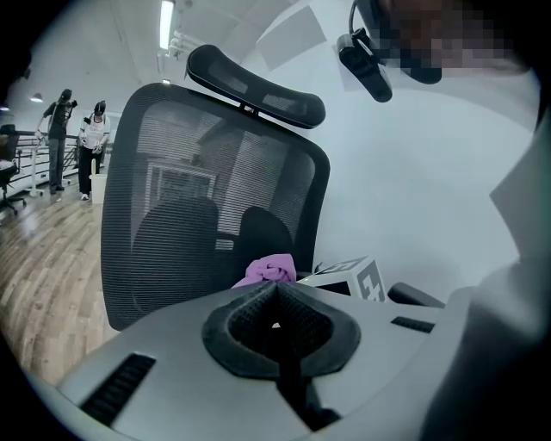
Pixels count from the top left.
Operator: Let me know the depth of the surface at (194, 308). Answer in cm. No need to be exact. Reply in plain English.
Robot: Approximately 6cm.
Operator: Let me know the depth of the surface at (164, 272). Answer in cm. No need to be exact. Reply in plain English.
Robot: Approximately 16cm.
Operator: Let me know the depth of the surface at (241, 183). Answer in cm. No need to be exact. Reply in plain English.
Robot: Approximately 25cm.
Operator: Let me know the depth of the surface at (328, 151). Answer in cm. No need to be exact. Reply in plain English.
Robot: Approximately 46cm.
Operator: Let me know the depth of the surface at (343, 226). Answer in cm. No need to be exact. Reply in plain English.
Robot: Approximately 41cm.
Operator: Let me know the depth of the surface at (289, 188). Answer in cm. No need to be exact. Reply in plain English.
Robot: Approximately 32cm.
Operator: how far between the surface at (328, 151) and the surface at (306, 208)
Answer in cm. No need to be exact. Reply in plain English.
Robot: About 30cm apart.
